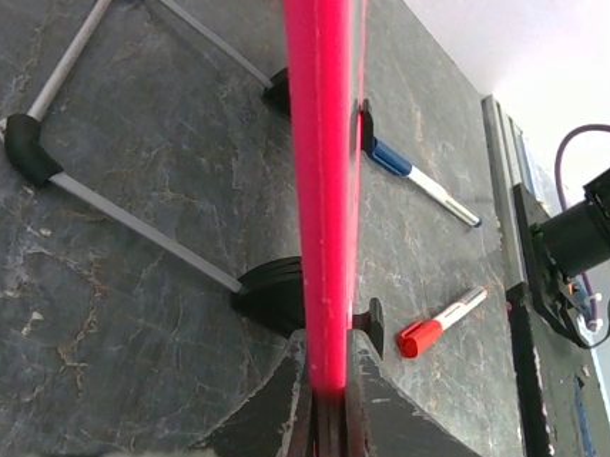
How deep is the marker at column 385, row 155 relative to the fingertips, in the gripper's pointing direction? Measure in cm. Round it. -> 25 centimeters
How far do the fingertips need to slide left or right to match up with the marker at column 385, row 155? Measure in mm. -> 35 millimeters right
